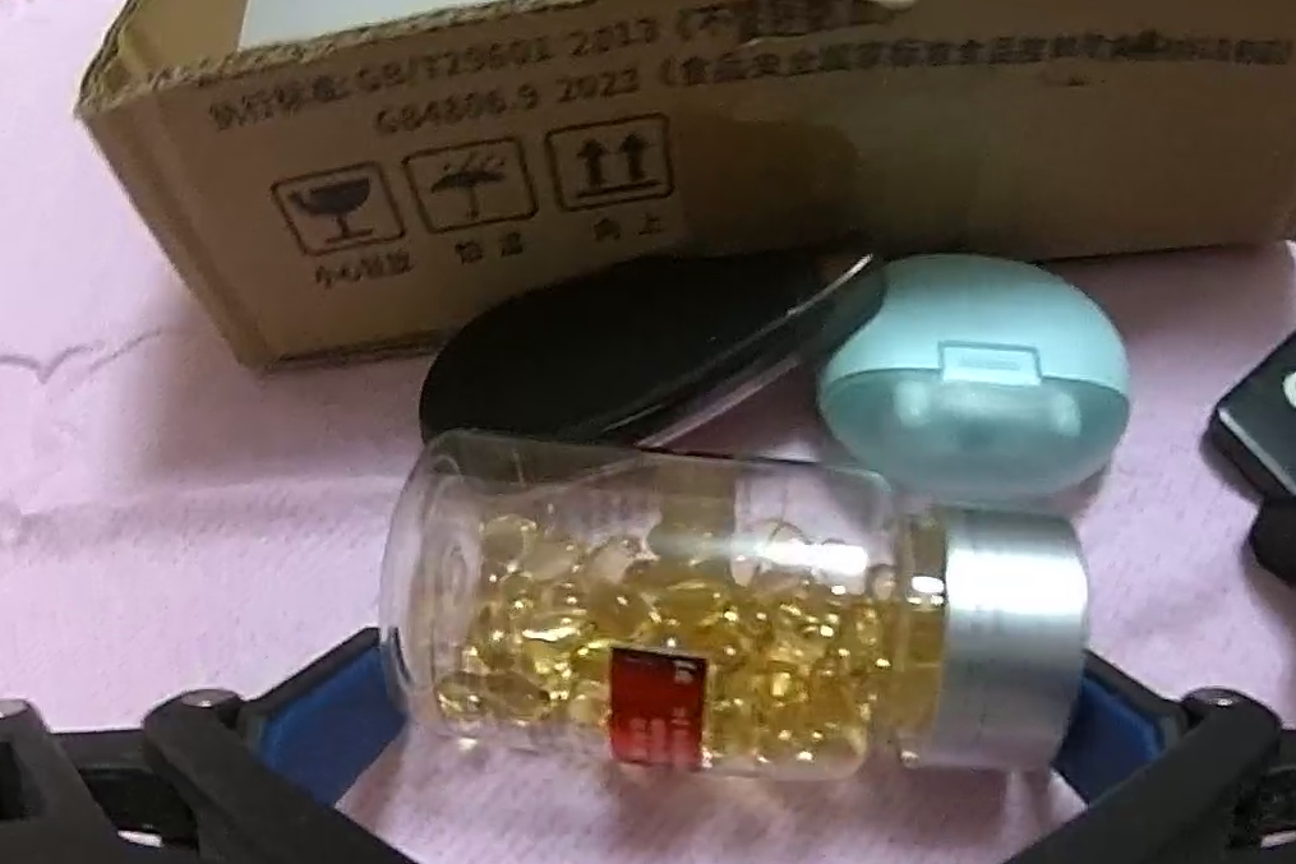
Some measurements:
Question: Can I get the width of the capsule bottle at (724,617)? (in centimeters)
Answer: 4.1

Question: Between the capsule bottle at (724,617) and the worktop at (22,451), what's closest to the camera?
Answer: capsule bottle

